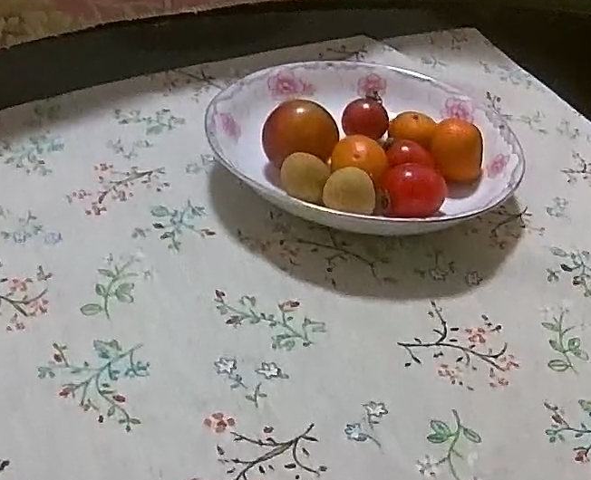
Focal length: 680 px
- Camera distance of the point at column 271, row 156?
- About 36.6 cm from the camera.
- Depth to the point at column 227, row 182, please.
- I'd estimate 37.1 cm.
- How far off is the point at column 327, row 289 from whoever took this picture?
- 30.4 cm, roughly.
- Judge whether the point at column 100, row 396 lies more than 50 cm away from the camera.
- No.
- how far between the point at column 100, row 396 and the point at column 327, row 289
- Approximately 11.4 cm.
